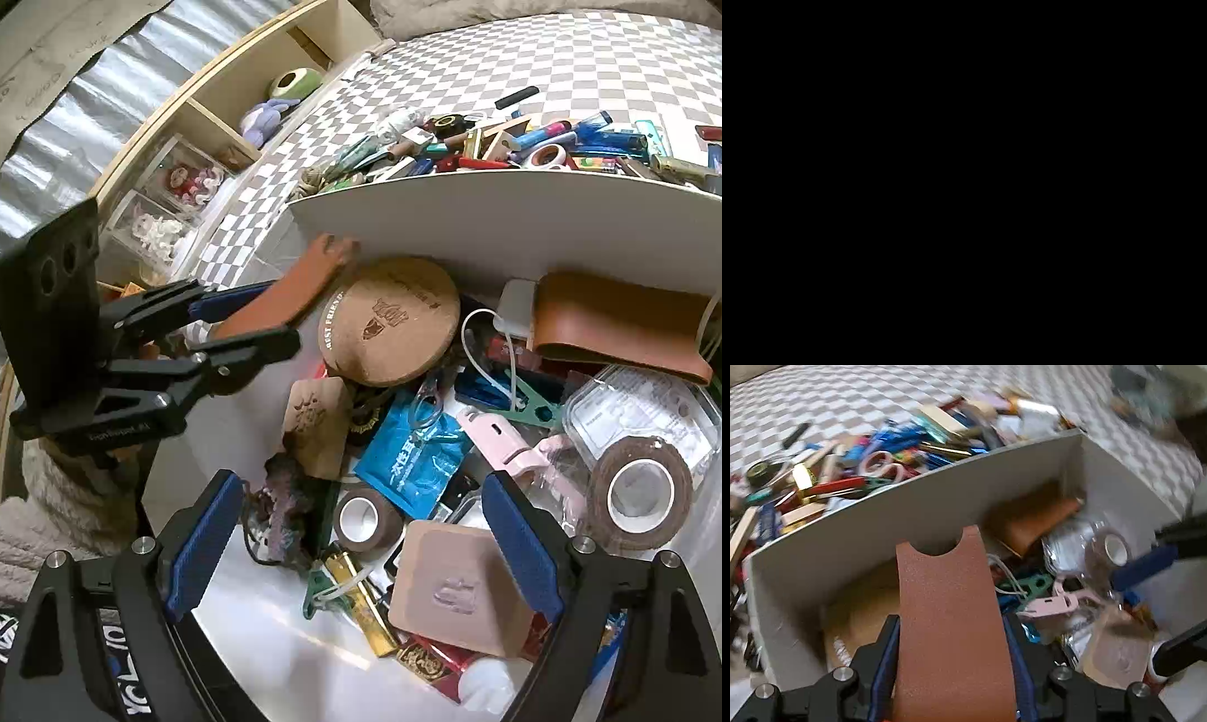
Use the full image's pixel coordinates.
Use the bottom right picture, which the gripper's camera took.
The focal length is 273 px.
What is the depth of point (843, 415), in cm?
44.9
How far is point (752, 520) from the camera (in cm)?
26.0
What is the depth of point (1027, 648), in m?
0.089
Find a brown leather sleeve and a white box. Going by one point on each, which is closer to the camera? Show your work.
Brown leather sleeve: pixel (949, 648), depth ≈ 9.6 cm
White box: pixel (907, 510), depth ≈ 18.1 cm
Depths: 9.6 < 18.1
Closer to the camera: brown leather sleeve
